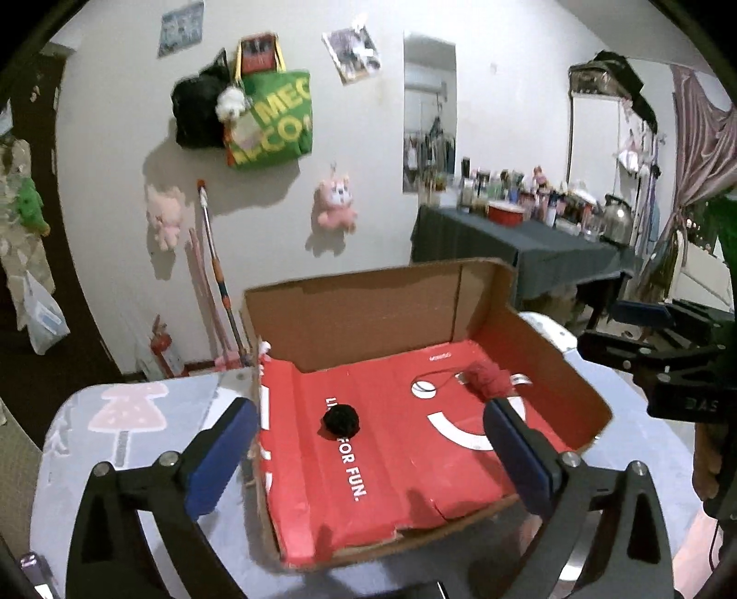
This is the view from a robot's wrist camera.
Any idea how far the point at (186,354) is from the point at (320,217)?
1. 103.6 cm
2. 58.1 cm
3. 32.6 cm
1

Any idea how far the point at (266,264) is from the point at (309,180)?
1. 43.1 cm
2. 23.5 cm
1

Any idea how far the point at (304,482) is from the point at (476,489)?
1. 2.7 cm
2. 9.3 cm
3. 5.0 cm
4. 17.0 cm
4

Distance from camera to the point at (304,482): does it exceed 18 cm?
1. No
2. Yes
2

what is distance of the point at (515,156) to the camera
1. 29.2 cm
2. 48.0 cm
3. 79.1 cm
4. 130.2 cm
4

What is the depth value of the point at (309,180)?
1. 177.2 cm
2. 110.2 cm
2

Tell me the distance from the viewpoint to the point at (476,489).
1. 13.2 cm
2. 41.3 cm
3. 23.4 cm
3

